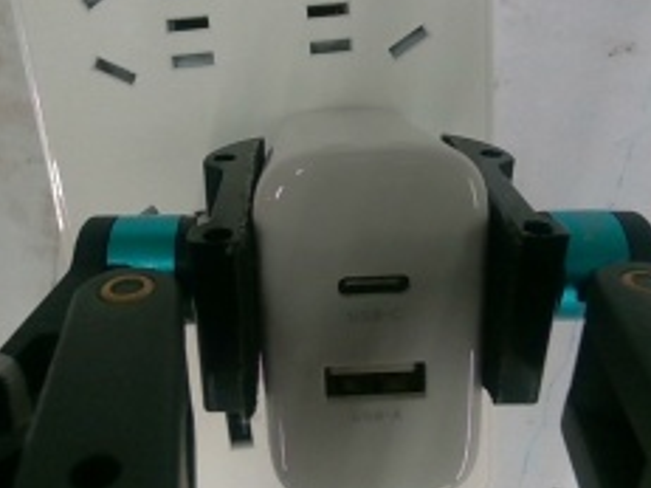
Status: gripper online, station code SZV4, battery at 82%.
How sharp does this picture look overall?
Somewhat soft and blurry
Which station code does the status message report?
SZV4
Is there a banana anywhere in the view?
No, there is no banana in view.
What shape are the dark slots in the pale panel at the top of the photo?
Small, narrow rectangles
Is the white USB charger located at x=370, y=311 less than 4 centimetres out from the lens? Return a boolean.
false
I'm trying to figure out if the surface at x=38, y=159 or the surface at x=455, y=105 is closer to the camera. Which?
the surface at x=455, y=105
